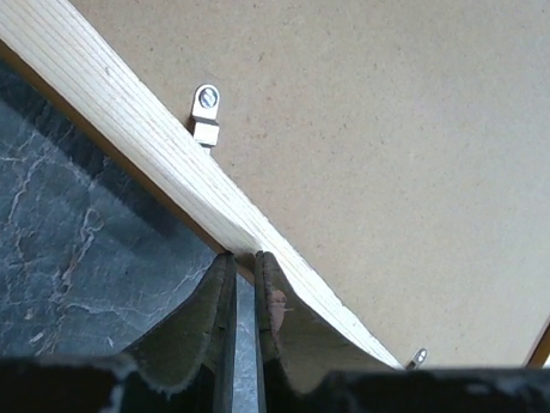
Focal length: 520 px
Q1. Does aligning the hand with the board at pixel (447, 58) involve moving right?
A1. Yes.

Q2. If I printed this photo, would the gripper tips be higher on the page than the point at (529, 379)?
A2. Yes.

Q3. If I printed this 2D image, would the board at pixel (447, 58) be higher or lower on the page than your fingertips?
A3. Higher.

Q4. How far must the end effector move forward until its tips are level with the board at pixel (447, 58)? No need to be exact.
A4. 8 cm.

